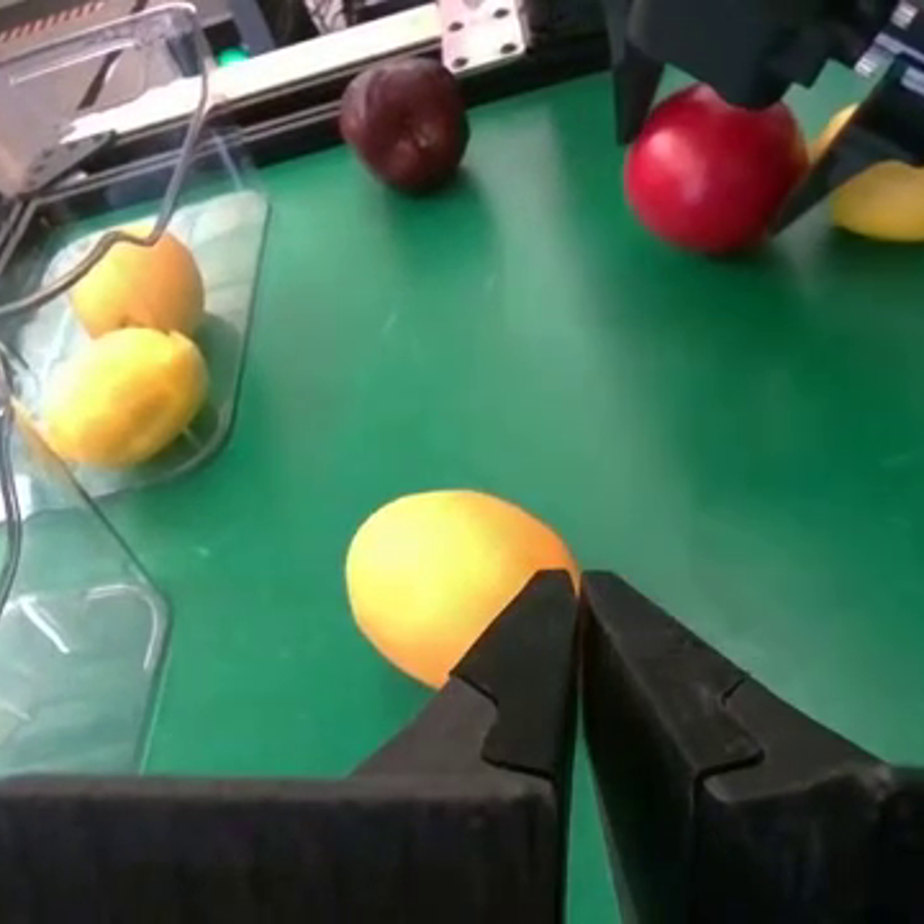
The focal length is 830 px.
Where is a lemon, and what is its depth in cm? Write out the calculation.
Position in the image: (445, 553)
Edge pixels: (363, 633), (521, 511)
Size in pixels = √((521 - 363)² + (633 - 511)²) = 200 px
Physical size ≈ 5.8 cm
Depth = focal length · physical size / size in pixels = 830 · 5.8 / 200 = 24.1 cm
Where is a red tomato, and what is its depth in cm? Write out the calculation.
Position in the image: (719, 155)
Edge pixels: (648, 122), (776, 208)
Size in pixels = √((776 - 648)² + (208 - 122)²) = 154 px
Physical size ≈ 6.0 cm
Depth = focal length · physical size / size in pixels = 830 · 6.0 / 154 = 32.3 cm
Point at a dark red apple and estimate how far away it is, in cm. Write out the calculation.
Position in the image: (406, 132)
Edge pixels: (362, 74), (456, 169)
Size in pixels = √((456 - 362)² + (169 - 74)²) = 134 px
Physical size ≈ 6.6 cm
Depth = focal length · physical size / size in pixels = 830 · 6.6 / 134 = 40.9 cm
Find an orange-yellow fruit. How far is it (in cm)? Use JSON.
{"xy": [137, 291], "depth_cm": 38.1}
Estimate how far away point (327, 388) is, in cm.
37.2
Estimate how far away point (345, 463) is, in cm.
33.9
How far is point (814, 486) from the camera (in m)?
0.276
